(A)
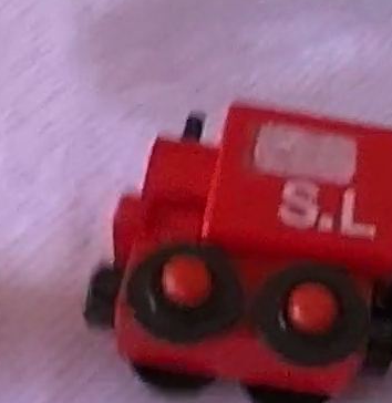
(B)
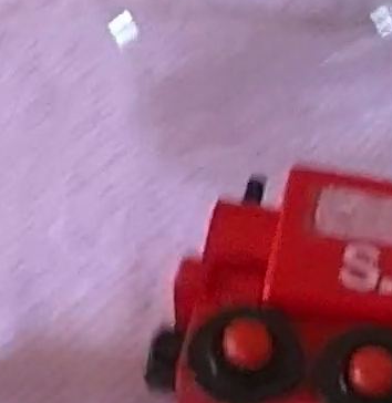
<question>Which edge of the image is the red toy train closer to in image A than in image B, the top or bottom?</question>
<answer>top</answer>
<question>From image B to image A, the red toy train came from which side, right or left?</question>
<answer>right</answer>
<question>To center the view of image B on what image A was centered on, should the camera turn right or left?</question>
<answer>right</answer>
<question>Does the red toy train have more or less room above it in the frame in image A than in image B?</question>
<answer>less</answer>
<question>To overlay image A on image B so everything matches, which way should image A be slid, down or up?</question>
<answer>down</answer>
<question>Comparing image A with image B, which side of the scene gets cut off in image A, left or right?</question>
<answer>left</answer>
